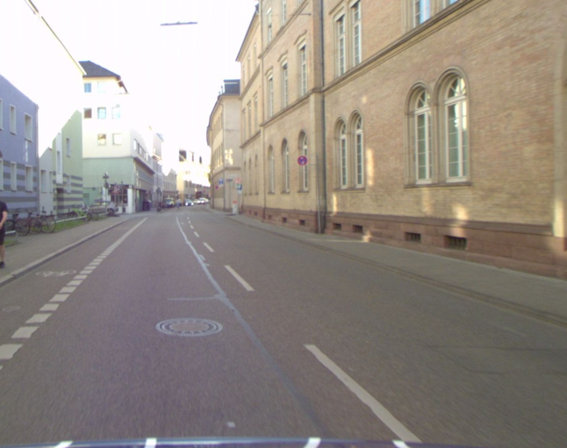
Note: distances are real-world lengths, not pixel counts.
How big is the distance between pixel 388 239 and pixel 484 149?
4.72 metres

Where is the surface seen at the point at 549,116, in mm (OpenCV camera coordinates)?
(4500, -1975, 10212)

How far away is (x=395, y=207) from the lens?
616 inches

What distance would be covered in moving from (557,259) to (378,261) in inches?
139

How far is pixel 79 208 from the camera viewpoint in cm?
3575

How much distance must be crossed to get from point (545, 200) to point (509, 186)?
900 mm

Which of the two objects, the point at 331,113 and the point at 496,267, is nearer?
the point at 496,267

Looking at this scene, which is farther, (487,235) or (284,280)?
(487,235)

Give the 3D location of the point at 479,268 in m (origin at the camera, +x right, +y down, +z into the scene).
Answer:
(3.71, 0.87, 11.35)

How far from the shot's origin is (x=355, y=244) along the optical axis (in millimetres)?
16141

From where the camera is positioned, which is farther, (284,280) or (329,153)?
(329,153)

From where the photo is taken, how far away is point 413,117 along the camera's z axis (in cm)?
1471

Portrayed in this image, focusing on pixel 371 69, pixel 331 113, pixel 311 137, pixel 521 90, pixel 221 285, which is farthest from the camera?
pixel 311 137

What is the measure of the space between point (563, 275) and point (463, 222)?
2.95 metres

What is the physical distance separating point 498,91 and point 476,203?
8.01 ft

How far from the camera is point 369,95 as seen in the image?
16.9 metres

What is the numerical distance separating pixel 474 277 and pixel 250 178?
2880cm

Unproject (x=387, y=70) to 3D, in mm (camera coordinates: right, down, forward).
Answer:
(2868, -4665, 15707)

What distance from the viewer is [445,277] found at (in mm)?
10561

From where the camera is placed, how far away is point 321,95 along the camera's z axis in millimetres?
20734

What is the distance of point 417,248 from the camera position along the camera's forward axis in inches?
563

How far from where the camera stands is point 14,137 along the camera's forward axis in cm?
2047

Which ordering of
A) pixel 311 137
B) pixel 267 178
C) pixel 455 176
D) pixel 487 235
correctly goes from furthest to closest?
pixel 267 178 > pixel 311 137 > pixel 455 176 > pixel 487 235
